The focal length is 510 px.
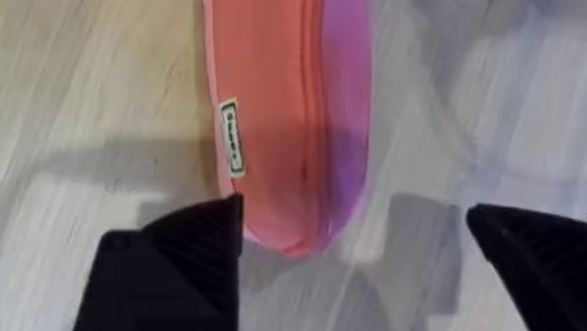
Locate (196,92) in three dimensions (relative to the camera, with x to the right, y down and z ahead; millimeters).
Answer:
(-55, -41, 284)

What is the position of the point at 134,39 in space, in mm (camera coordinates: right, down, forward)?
(-90, -71, 281)

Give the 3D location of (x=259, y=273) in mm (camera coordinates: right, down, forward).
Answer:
(-19, 60, 281)

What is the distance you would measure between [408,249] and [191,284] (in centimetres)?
20.1

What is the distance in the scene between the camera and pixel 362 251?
0.293 meters

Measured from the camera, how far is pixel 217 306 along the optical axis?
113mm

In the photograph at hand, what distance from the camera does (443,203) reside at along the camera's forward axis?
0.996 ft

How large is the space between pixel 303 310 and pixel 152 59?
0.543 ft

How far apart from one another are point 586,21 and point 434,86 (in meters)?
0.105

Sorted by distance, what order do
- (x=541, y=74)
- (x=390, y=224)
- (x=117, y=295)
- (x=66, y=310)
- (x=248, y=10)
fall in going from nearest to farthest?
(x=117, y=295), (x=248, y=10), (x=66, y=310), (x=390, y=224), (x=541, y=74)

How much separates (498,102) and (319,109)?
147 mm

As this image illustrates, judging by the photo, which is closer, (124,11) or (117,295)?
(117,295)

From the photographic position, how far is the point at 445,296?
29.9 cm

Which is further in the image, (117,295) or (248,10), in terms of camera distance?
(248,10)

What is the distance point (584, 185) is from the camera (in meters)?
0.320

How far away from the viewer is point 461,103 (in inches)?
12.24

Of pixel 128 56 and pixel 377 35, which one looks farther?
pixel 377 35

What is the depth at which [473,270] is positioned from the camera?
303 millimetres

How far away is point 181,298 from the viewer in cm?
11.4

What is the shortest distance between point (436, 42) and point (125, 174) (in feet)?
0.644

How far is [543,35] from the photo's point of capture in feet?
1.061

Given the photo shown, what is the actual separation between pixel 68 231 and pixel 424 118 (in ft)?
0.697

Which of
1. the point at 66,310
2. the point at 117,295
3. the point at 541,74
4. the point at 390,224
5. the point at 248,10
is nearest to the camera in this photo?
the point at 117,295
